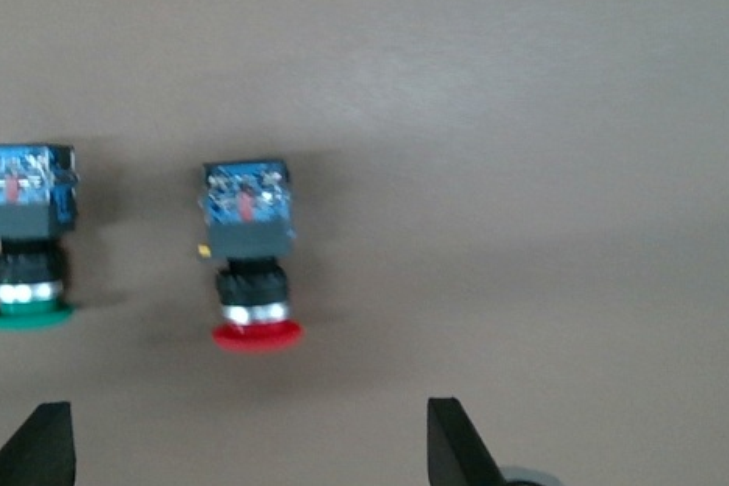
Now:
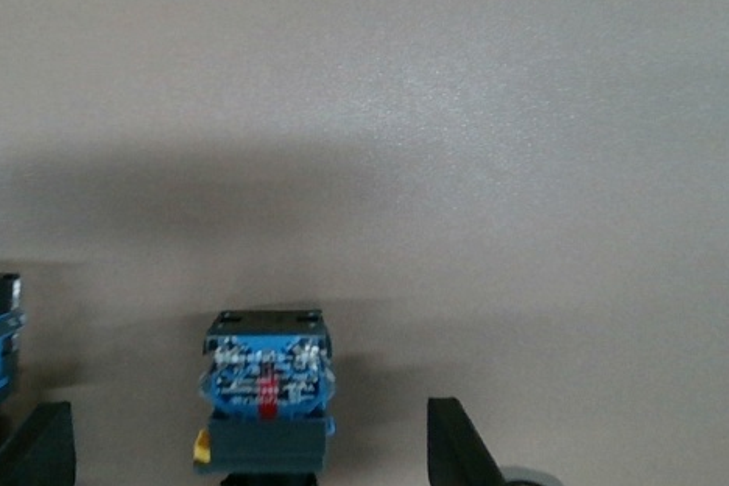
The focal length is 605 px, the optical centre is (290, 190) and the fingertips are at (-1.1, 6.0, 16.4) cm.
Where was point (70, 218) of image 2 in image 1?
[108, 104]
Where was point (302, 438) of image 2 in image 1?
[270, 233]
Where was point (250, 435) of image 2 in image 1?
[234, 231]
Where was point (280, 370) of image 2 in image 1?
[252, 187]
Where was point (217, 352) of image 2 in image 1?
[210, 177]
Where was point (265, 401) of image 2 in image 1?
[244, 208]
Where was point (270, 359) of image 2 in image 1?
[245, 180]
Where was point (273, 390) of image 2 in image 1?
[248, 201]
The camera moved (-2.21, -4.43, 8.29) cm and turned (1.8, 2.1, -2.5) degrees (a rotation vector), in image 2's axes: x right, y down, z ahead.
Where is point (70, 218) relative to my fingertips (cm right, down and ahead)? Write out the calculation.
Match in image 1: (108, 104)
Lens distortion: small
Corrected for the turn = (108, 104) rotated by (-1.8, -2.1, 2.5) degrees = (88, 114)
Shift in y = 114 - 218 = -104 px
Pixels from centre = 114 - 190 = -76 px
Depth = (focal length * move down - pixels from centre * move ahead) / shift = (605 * (-4.43) - (-76) * 8.29) / (-104) = (-2680.15 - (-630.04)) / (-104) = -2050.11 / (-104) = 19.7 cm
Right of the camera = (x - centre x) * depth / focal length = (70 - 290) * 19.7 / 605 = -7.2 cm
Down from the camera = (y - centre y) * depth / focal length = (218 - 190) * 19.7 / 605 = 0.9 cm
From the fingertips = (right, down, depth) - fingertips = (-7.2, 0.9, 19.7) - (-1.1, 6.0, 16.4) = (-6.1, -5.1, 3.3) cm
Between the fingers? no
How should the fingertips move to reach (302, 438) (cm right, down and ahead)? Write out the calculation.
Match in image 1: (270, 233)
Lens distortion: small
Corrected for the turn = (270, 233) rotated by (-1.8, -2.1, 2.5) degrees = (245, 251)
Shift in y = 251 - 438 = -187 px
Pixels from centre = 251 - 190 = 61 px
Depth = (focal length * move down - pixels from centre * move ahead) / shift = (605 * (-4.43) - 61 * 8.29) / (-187) = (-2680.15 - 505.69) / (-187) = -3185.84 / (-187) = 17.0 cm
Right of the camera = (x - centre x) * depth / focal length = (302 - 290) * 17.0 / 605 = 0.3 cm
Down from the camera = (y - centre y) * depth / focal length = (438 - 190) * 17.0 / 605 = 7.0 cm
From the fingertips = (right, down, depth) - fingertips = (0.3, 7.0, 17.0) - (-1.1, 6.0, 16.4) = (1.4, 1.0, 0.6) cm
Between the fingers? maybe
